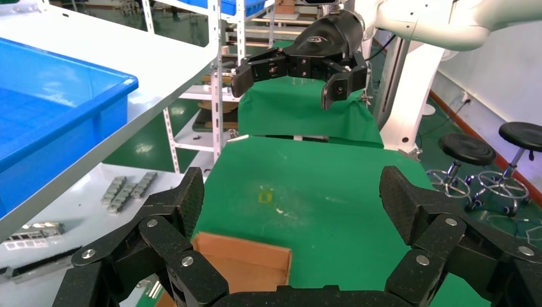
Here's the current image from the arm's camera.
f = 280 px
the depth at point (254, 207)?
639 millimetres

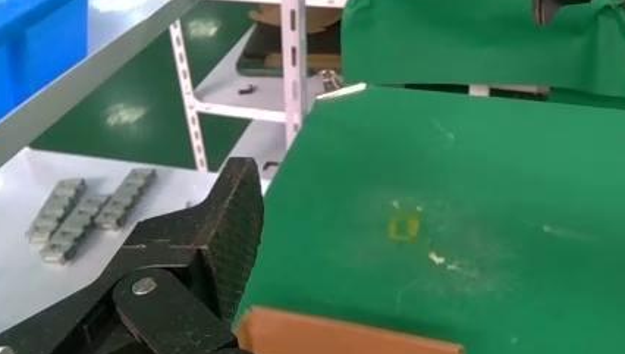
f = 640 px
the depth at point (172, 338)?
101 millimetres

